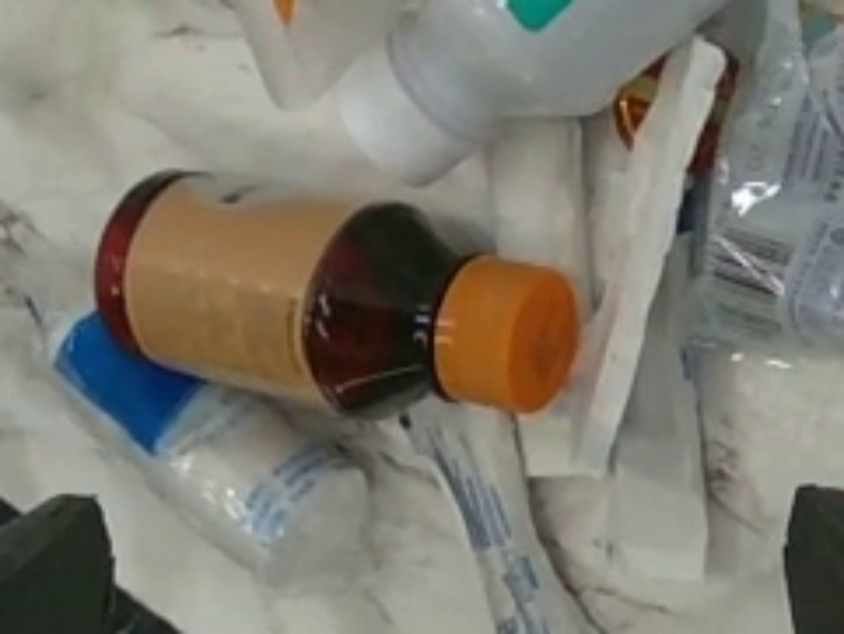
If the amber bottle at column 337, row 302 were turned to face toward the orange cap at column 509, row 327, which way would it face in the image, right or left?
right
If a cloth is pulled across the picture starting from the left edge, which gets covered first: the orange cap at column 509, row 327 or the amber bottle at column 337, row 302?
the amber bottle
